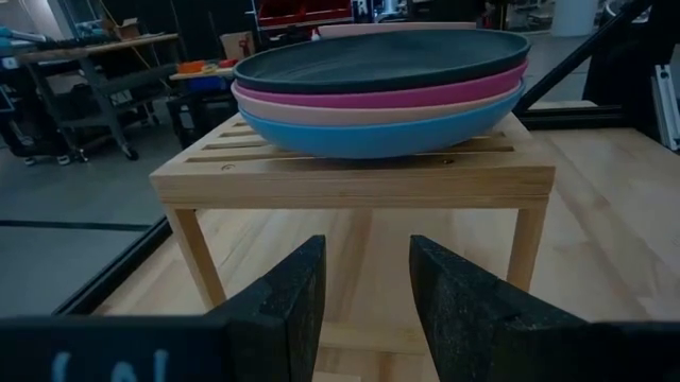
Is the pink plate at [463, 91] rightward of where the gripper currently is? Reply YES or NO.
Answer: YES
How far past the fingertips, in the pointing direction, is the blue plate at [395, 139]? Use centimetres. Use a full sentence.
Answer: For the fingertips to be even with the blue plate at [395, 139], the arm must advance 7.7 cm.
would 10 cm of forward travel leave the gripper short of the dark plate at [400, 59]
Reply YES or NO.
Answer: YES
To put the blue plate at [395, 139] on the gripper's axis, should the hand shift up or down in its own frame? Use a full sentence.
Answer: In gripper coordinates, pointing straight at the blue plate at [395, 139] requires the gripper to move up.
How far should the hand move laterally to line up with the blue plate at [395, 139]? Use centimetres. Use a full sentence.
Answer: The off-center distance of the blue plate at [395, 139] from the gripper centerline is 1.6 cm to the right.
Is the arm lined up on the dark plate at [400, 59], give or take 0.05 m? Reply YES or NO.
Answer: NO
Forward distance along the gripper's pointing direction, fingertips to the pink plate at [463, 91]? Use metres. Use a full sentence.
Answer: The axial distance from the jaws to the pink plate at [463, 91] is 0.072 m.
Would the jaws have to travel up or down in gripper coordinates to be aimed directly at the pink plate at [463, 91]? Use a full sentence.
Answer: For pointing at the pink plate at [463, 91], the required vertical shift in the end effector's frame is up.
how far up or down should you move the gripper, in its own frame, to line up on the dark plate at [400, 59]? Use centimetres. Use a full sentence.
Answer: The up/down offset of the dark plate at [400, 59] from the tool axis, in the end effector's frame, is 6.3 cm up.
